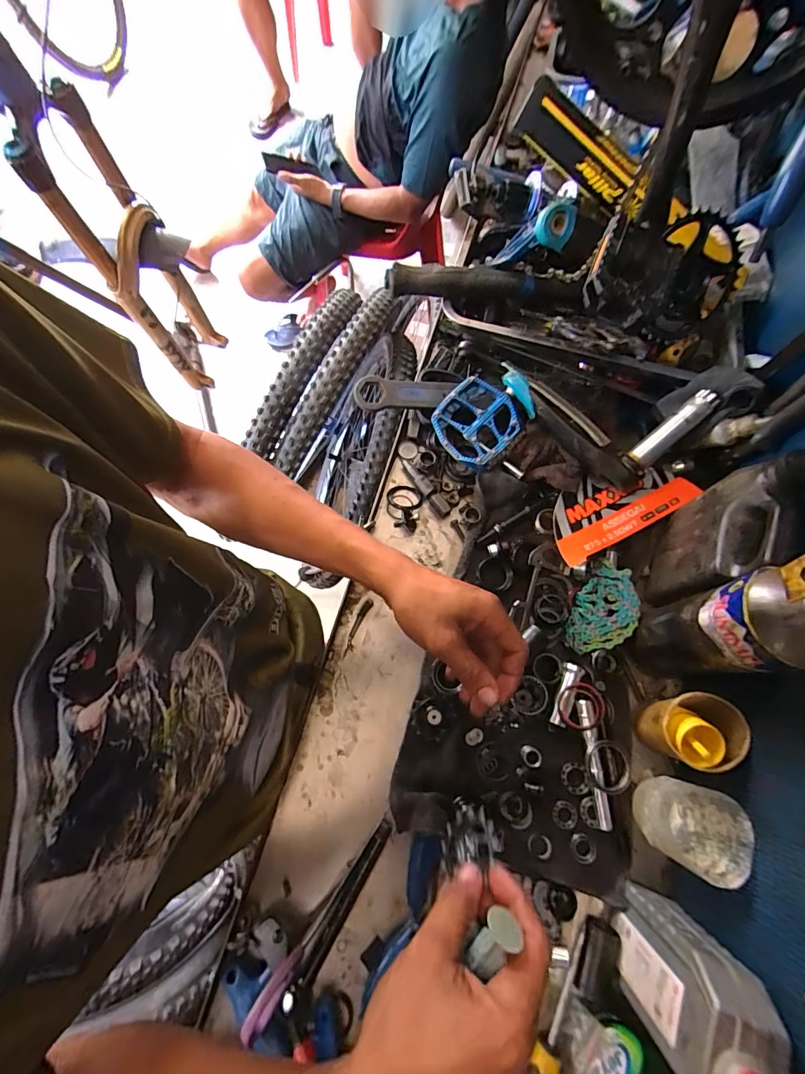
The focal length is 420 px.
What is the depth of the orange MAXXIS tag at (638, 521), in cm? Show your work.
Edge pixels: (561, 557), (697, 486)
True span ≈ 19.8 cm
Span in the image = √((697 − 561)² + (557 − 486)²) = 153 px
Depth = focal length × true span / span in the image = 420 × 19.8 / 153 = 54.4 cm
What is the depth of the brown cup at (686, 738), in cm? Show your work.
Edge pixels: (646, 706), (748, 754)
True span ≈ 11.6 cm
Span in the image = √((748 − 646)² + (754 − 706)²) = 113 px
Depth = focal length × true span / span in the image = 420 × 11.6 / 113 = 43.1 cm
